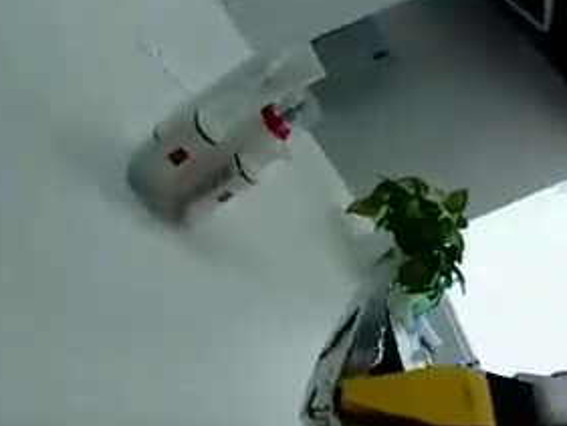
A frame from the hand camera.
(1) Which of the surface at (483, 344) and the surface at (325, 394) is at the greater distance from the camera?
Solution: The surface at (483, 344) is the farther one.
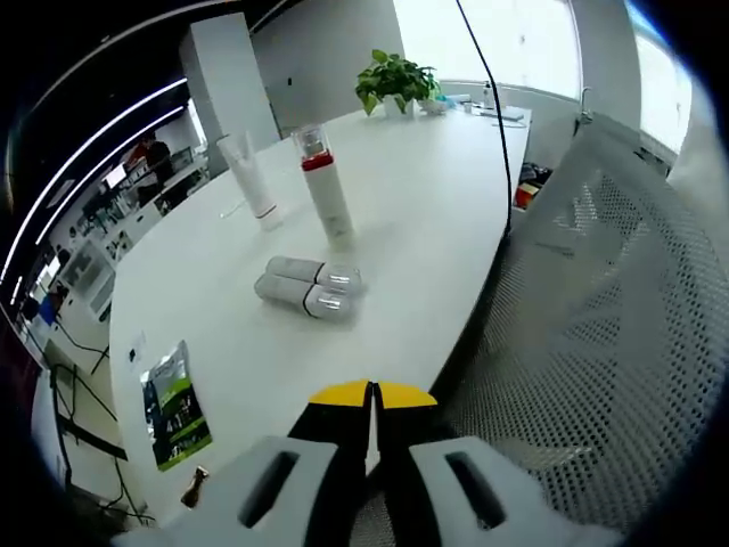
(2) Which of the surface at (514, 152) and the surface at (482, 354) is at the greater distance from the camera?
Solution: The surface at (514, 152) is the farther one.
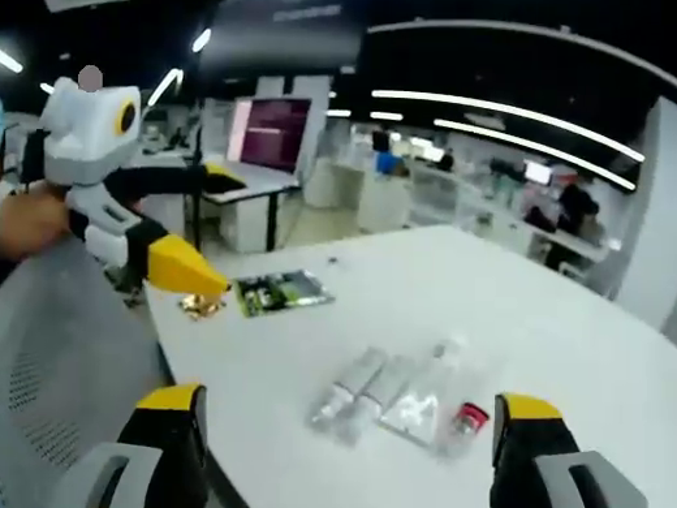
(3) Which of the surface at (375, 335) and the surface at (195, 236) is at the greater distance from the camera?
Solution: The surface at (195, 236) is the farther one.
